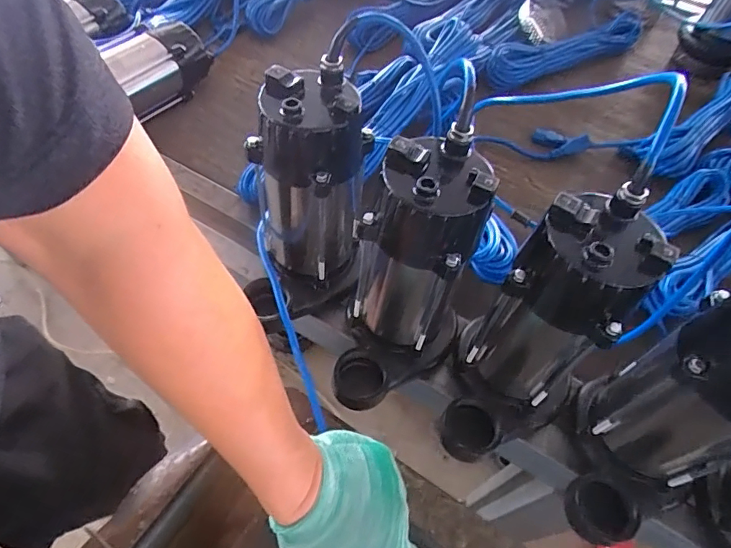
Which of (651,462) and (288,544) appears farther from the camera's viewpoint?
(651,462)

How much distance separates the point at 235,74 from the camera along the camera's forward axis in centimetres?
78.0

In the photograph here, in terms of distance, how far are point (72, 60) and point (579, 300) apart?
0.31 m

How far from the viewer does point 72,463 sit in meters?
0.51

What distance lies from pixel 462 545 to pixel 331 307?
0.858ft

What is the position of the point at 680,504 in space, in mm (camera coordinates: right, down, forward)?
(288, 211, 432)

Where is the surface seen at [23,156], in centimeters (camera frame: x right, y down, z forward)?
(-12.8, -4.4, 17.6)

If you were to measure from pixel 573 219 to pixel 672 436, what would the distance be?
0.21 m

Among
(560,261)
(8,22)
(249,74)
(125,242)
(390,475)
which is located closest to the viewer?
(8,22)

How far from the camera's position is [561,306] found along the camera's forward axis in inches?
13.17

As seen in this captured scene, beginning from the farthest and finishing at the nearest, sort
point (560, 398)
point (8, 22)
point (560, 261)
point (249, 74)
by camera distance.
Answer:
point (249, 74) > point (560, 398) > point (560, 261) > point (8, 22)

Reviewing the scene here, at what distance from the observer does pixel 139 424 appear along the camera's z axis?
2.229ft

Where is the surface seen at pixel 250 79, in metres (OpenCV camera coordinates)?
(-0.186, -0.316, 0.763)

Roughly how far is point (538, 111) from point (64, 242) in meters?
0.73

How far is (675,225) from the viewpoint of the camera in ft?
2.02

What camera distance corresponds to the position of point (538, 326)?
444mm

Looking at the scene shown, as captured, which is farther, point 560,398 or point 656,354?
point 560,398

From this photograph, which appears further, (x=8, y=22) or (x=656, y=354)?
(x=656, y=354)

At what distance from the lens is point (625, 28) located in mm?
873

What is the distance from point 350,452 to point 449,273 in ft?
0.55

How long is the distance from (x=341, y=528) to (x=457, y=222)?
0.24m

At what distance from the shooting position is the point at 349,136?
380 mm

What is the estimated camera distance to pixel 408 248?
0.36 metres
